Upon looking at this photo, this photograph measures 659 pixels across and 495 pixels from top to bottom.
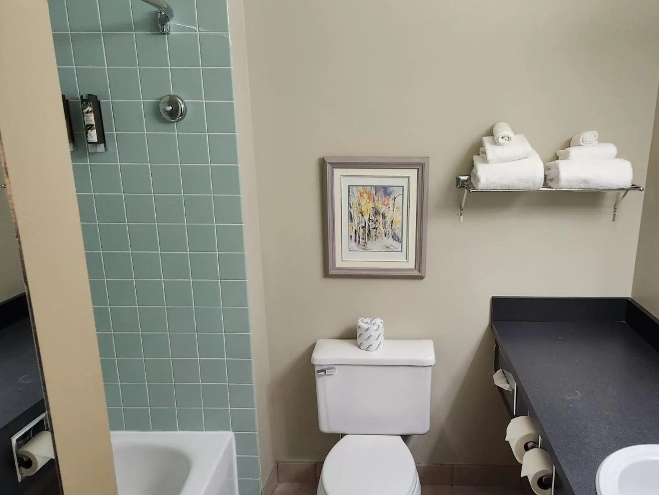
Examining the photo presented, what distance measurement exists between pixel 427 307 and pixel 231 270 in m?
0.82

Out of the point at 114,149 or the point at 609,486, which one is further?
the point at 114,149

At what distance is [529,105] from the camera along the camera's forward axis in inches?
76.6

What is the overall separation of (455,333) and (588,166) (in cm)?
85

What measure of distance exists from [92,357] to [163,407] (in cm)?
157

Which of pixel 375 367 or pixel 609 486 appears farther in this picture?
pixel 375 367

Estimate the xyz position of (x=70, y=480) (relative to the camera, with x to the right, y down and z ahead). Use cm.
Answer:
(-35, 32, 73)

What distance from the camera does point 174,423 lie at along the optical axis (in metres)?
2.23

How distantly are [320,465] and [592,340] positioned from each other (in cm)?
134

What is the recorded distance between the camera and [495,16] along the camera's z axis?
1896 mm

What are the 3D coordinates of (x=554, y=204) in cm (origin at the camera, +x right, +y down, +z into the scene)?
(89, -17, 201)

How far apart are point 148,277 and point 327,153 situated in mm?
854

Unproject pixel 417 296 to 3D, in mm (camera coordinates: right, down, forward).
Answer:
(376, 209, 2172)

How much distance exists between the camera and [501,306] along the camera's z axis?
2135 mm

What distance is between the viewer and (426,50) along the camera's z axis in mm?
1951

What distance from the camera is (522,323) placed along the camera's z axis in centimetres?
212

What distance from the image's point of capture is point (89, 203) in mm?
2033

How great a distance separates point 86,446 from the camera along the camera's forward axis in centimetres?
76

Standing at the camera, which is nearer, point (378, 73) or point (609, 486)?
point (609, 486)

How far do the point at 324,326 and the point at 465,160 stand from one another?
909mm

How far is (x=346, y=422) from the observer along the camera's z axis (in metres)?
2.13
